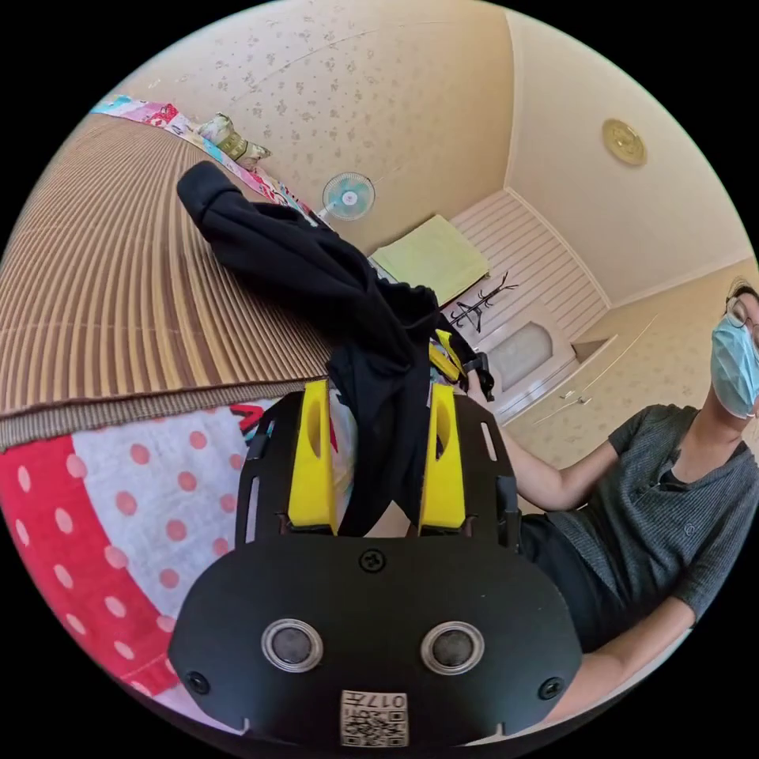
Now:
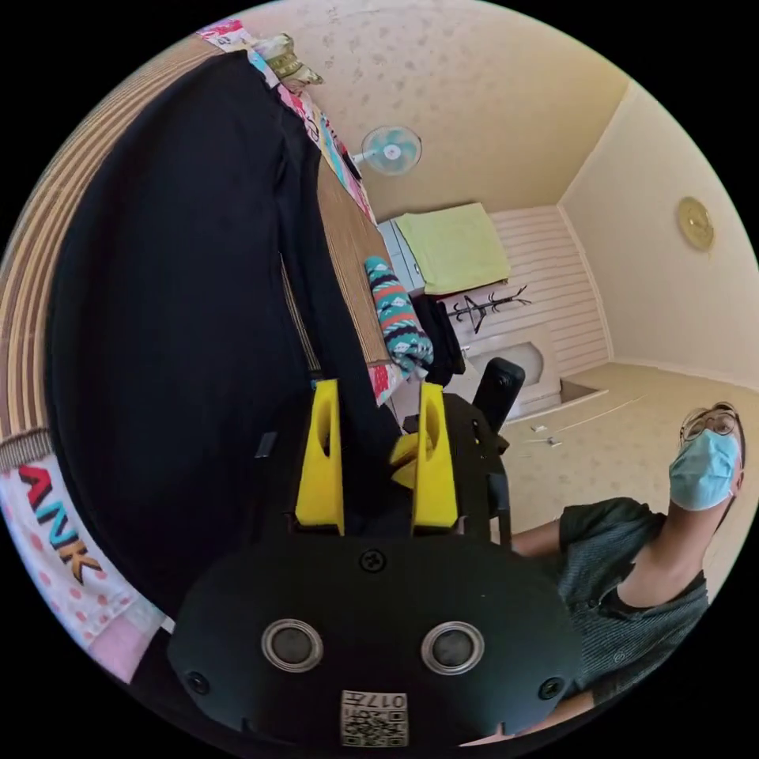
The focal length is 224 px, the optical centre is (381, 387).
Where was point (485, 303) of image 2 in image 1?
[477, 303]
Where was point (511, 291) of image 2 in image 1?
[496, 282]
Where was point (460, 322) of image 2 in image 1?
[462, 328]
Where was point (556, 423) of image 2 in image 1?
[581, 383]
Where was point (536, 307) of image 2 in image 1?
[524, 288]
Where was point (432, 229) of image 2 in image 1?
[407, 254]
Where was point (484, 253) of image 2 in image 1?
[459, 258]
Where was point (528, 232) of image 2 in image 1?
[490, 223]
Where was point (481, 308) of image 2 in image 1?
[476, 308]
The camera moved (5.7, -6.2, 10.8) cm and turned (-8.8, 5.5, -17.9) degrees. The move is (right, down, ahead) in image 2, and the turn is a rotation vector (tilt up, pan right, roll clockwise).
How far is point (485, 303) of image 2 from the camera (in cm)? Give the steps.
Same point in image 1: (477, 303)
Lens distortion: too large to triangulate
Depth by eye ≈ 240.6 cm
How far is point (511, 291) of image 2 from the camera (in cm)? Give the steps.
Same point in image 1: (496, 282)
Lens distortion: too large to triangulate
Depth by eye ≈ 238.3 cm
